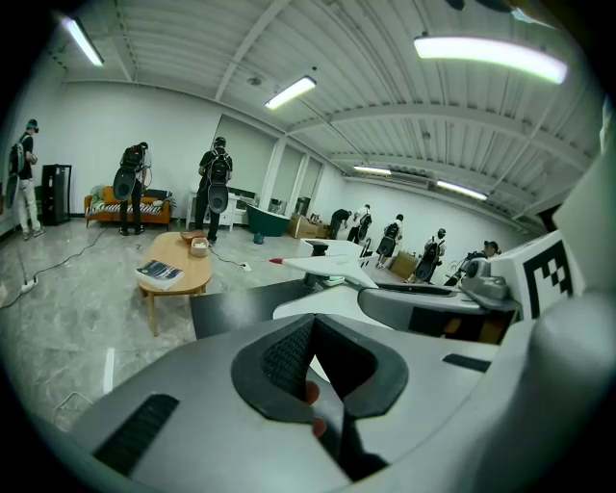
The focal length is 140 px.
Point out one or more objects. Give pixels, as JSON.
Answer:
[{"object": "squeegee", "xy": [327, 265]}]

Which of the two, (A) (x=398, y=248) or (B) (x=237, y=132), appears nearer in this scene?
(B) (x=237, y=132)

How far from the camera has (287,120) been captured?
2868 millimetres

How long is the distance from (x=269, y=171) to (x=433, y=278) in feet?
17.706

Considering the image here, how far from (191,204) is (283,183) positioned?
2.523m

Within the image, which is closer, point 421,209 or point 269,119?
point 269,119

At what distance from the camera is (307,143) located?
142.34 inches

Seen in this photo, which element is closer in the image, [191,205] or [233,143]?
[191,205]

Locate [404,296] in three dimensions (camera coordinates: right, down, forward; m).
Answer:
(0.075, 0.041, 0.102)

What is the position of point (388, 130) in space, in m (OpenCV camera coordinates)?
(1.439, -2.144, 2.112)

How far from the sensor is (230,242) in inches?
95.49

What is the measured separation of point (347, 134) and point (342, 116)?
779 mm

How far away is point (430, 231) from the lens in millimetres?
3413

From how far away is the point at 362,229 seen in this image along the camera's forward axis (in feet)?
12.505

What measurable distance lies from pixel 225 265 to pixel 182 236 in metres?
0.778

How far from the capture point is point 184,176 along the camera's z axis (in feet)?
7.419

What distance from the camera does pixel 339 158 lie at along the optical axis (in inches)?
159.72

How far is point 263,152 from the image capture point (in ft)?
10.821
